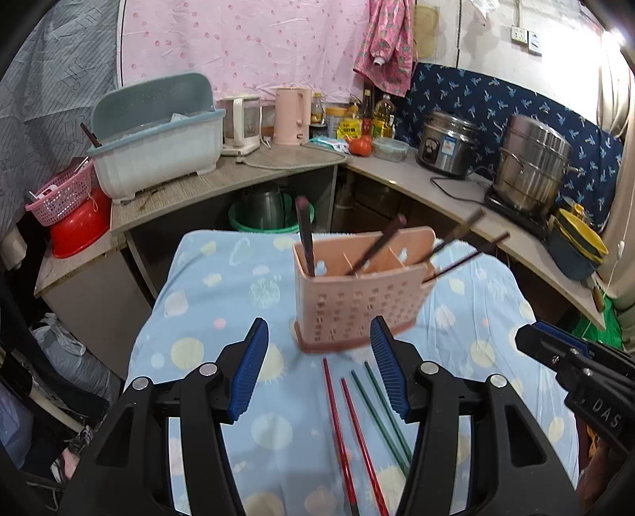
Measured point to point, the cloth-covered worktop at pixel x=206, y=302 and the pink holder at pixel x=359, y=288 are 25.5 centimeters apart.
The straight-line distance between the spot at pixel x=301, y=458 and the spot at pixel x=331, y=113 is 120.1 centimeters.
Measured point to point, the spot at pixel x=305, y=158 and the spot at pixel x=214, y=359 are 69.3 centimeters apart.
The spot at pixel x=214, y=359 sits 29.2 centimeters from the camera.
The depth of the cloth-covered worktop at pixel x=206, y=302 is 36.2 centimeters.
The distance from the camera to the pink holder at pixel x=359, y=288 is 24.2 centimeters.
